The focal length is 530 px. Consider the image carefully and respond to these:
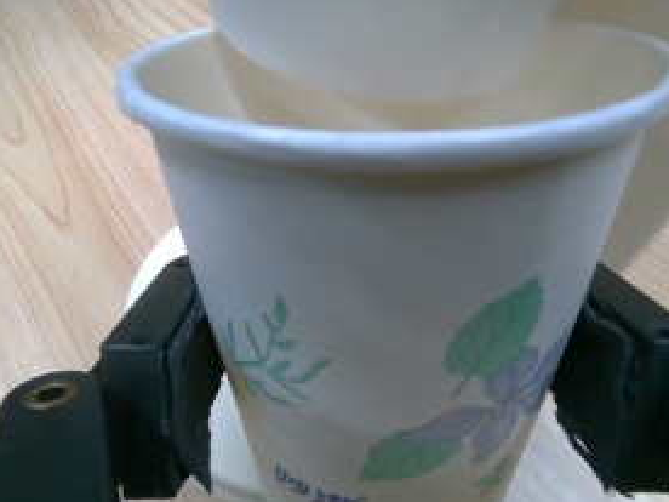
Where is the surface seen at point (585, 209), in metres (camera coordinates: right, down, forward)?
(0.026, -0.004, 0.054)

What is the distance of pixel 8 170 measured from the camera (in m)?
0.189

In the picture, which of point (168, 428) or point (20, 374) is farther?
point (20, 374)

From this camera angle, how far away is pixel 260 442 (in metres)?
0.082

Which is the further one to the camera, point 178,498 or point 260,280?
point 178,498

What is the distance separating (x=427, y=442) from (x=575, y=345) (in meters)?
0.032

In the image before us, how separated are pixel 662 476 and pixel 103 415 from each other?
74 millimetres

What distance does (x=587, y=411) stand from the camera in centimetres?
8.1

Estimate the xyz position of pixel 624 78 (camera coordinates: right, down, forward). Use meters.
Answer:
(0.039, -0.023, 0.070)

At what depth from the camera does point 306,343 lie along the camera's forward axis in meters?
0.060

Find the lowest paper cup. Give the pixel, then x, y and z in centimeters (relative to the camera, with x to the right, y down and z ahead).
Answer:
(391, 355), at (0.6, 1.2, 5.9)

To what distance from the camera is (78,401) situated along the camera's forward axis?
0.063m

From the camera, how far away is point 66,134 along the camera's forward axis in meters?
0.203

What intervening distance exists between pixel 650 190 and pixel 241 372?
0.098 meters

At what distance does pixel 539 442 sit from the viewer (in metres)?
0.145

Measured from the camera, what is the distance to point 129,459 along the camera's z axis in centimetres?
7.1
